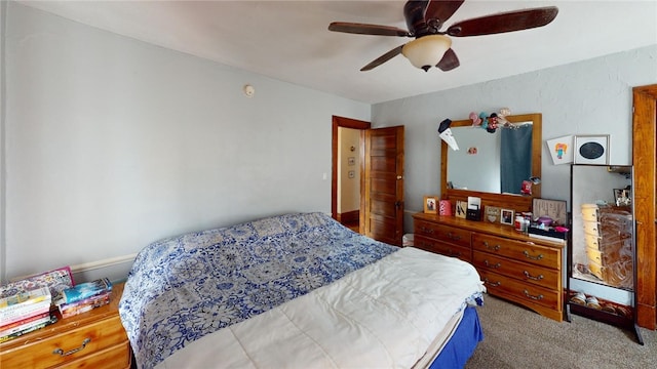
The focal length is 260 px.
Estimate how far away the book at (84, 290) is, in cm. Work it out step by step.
Endpoints: (56, 301), (112, 284)
True size: about 36.2 cm
Size in the image = sqrt((112 - 56)^2 + (301 - 284)^2) = 59 px
Depth = focal length * true size / size in the image = 260 * 36.2 / 59 = 159.5 cm
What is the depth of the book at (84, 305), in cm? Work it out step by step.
Endpoints: (59, 313), (110, 298)
True size: about 32.1 cm
Size in the image = sqrt((110 - 59)^2 + (313 - 298)^2) = 53 px
Depth = focal length * true size / size in the image = 260 * 32.1 / 53 = 157.5 cm
